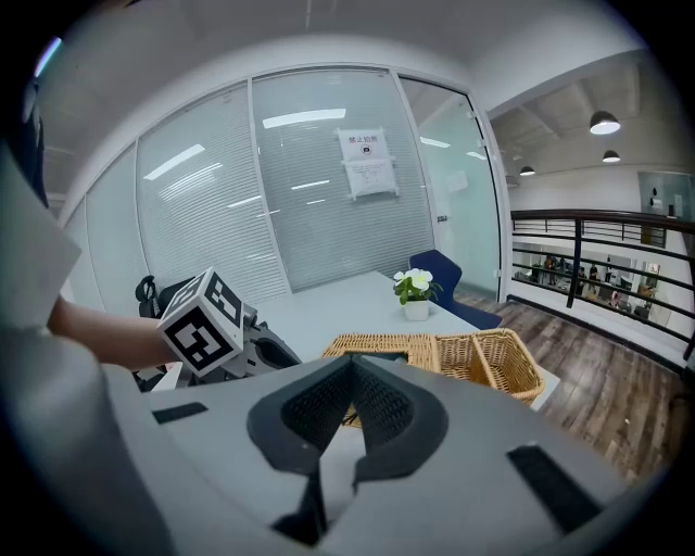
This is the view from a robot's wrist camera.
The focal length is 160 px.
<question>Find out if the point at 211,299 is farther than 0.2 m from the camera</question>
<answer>Nope</answer>
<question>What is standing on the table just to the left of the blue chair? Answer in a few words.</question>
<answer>A white-flowered plant in a white pot</answer>
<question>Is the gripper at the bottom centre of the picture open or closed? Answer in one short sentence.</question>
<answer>The gripper is open, with a gap between its fingers.</answer>
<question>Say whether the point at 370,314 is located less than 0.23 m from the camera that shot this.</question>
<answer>Nope</answer>
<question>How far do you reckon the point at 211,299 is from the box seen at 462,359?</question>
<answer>0.360 m</answer>
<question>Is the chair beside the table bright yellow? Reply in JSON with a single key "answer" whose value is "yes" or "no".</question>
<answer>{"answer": "no"}</answer>
